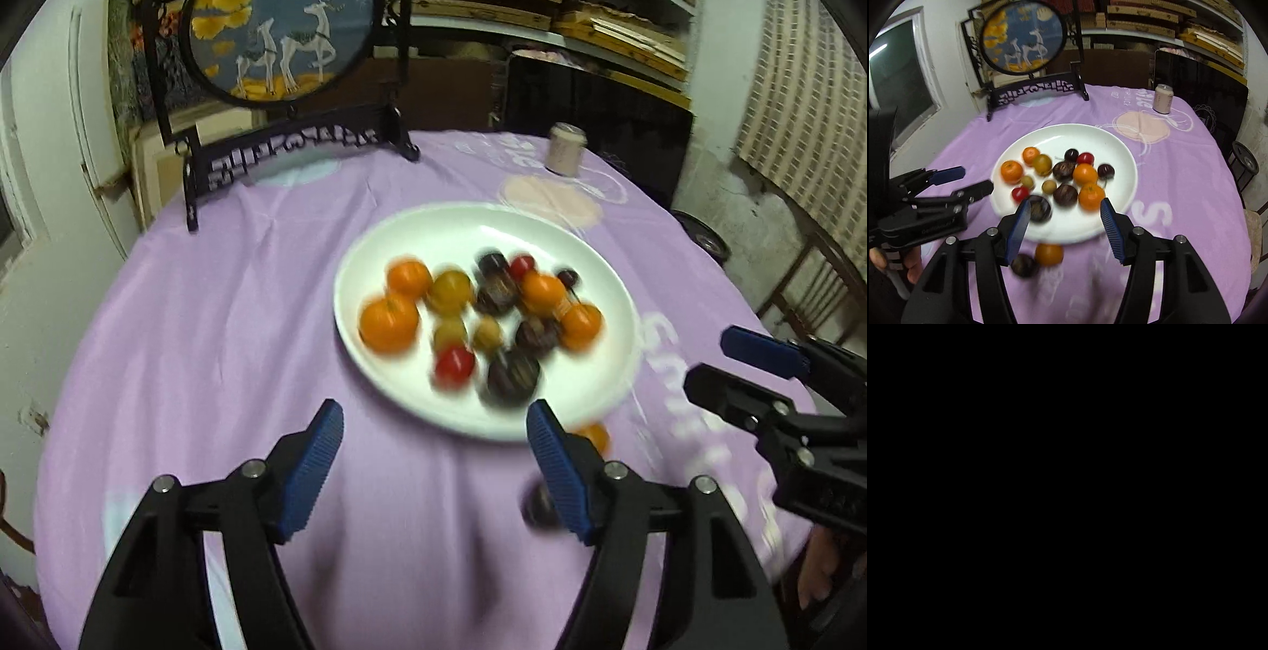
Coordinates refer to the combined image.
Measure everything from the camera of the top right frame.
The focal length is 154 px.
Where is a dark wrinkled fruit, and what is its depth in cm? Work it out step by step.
Location: (1065, 194)
Endpoints: (1057, 187), (1074, 204)
Apparent size = √((1074 - 1057)² + (204 - 187)²) = 24 px
True size ≈ 3.7 cm
Distance = focal length × true size / apparent size = 154 × 3.7 / 24 = 23.7 cm
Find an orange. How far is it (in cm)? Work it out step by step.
Location: (1092, 196)
Endpoints: (1084, 210), (1097, 184)
Apparent size = √((1097 - 1084)² + (210 - 184)²) = 29 px
True size ≈ 4.1 cm
Distance = focal length × true size / apparent size = 154 × 4.1 / 29 = 21.8 cm
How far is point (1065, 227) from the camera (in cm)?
20.8
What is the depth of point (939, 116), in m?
0.941
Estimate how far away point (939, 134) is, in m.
0.979
